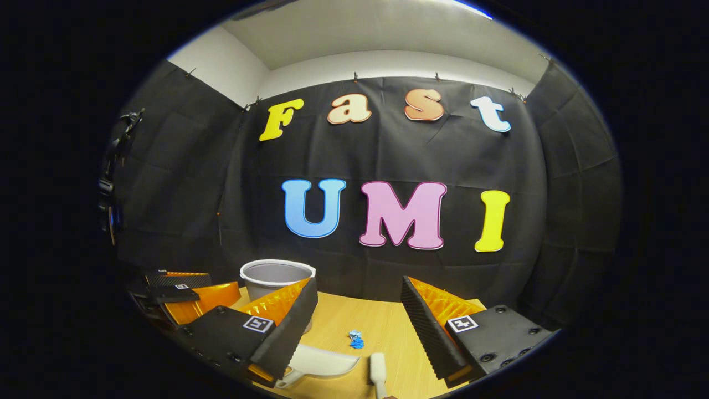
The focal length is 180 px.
- Which lies at the greater depth: the spot at pixel (309, 81) or the grey garbage bin @ (273, 276)?
- The spot at pixel (309, 81)
- Which lies at the greater depth: the spot at pixel (316, 147) or the wooden desktop @ (388, 325)?
- The spot at pixel (316, 147)
- Which lies at the greater depth: the spot at pixel (297, 144) or the spot at pixel (244, 143)?
- The spot at pixel (244, 143)
- Which lies at the greater depth: the spot at pixel (285, 230) or the spot at pixel (427, 317)?
- The spot at pixel (285, 230)
- Kindly provide the distance between the wooden desktop @ (388, 325) and the grey garbage bin @ (273, 276).
- 45 centimetres
